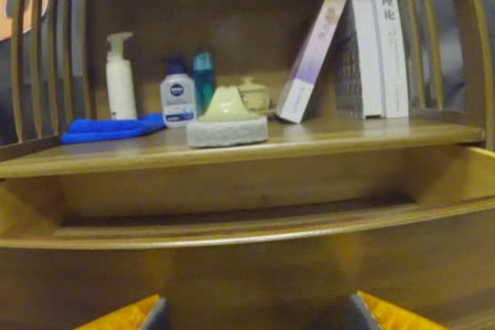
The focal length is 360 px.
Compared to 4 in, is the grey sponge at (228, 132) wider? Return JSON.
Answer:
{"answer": false}
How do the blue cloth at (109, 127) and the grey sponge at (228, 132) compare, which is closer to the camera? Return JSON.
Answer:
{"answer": "grey sponge"}
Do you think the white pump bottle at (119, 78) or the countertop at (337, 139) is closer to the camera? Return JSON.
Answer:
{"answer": "countertop"}
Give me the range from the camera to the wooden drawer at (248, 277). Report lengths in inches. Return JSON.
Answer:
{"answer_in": 5.4}
